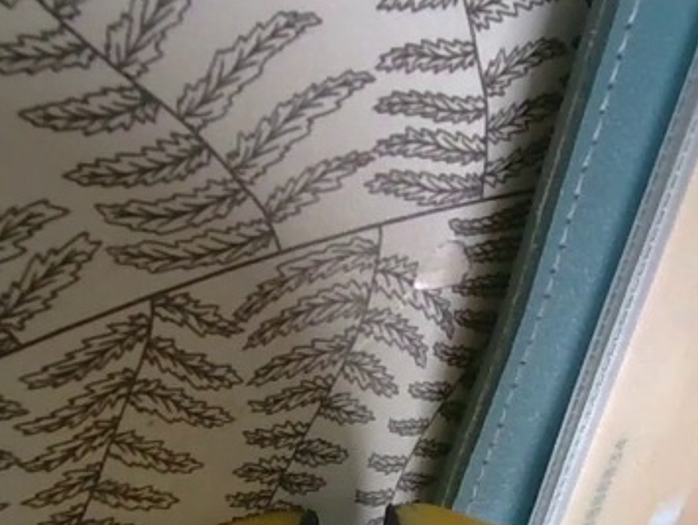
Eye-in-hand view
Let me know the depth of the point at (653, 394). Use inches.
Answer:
4.0 inches.
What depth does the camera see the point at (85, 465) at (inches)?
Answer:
2.9 inches.
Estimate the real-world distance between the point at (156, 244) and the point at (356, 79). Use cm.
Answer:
2.4 centimeters.
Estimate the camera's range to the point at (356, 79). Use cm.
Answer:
7.1 centimeters.
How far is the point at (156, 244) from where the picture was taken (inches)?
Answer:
2.7 inches.
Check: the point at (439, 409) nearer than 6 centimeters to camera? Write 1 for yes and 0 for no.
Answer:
0
